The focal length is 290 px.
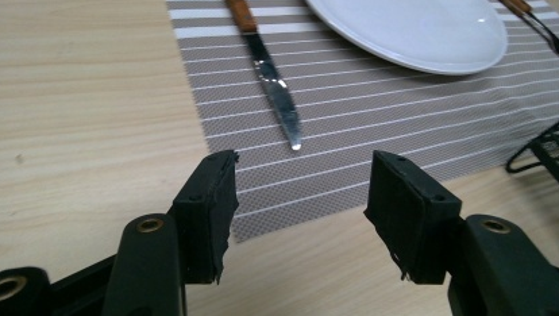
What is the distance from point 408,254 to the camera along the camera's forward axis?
0.257 ft

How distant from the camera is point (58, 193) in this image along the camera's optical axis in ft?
0.455

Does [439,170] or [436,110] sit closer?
[439,170]

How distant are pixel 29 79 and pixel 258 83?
0.135m

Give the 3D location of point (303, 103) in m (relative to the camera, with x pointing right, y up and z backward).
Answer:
(0.016, 0.037, -0.199)

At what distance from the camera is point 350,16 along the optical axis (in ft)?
0.846

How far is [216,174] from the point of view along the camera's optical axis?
87 millimetres

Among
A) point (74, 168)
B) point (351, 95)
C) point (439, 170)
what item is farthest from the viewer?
point (351, 95)

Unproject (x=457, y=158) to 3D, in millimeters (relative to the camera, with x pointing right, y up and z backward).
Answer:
(121, 0, -198)

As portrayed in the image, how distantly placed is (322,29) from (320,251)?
0.613ft

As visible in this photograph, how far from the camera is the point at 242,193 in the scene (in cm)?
15.6

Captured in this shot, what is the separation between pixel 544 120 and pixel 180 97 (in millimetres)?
286

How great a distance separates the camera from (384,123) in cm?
20.3

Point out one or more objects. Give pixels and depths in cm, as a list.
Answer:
- wooden-handled knife (274, 92): 19.2 cm
- white plate (411, 29): 26.8 cm
- placemat (370, 124): 20.0 cm

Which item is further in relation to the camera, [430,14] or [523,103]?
[430,14]

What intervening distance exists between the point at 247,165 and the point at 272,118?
39mm

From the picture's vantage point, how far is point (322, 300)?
13.6cm

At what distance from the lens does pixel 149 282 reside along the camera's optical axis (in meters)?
0.053
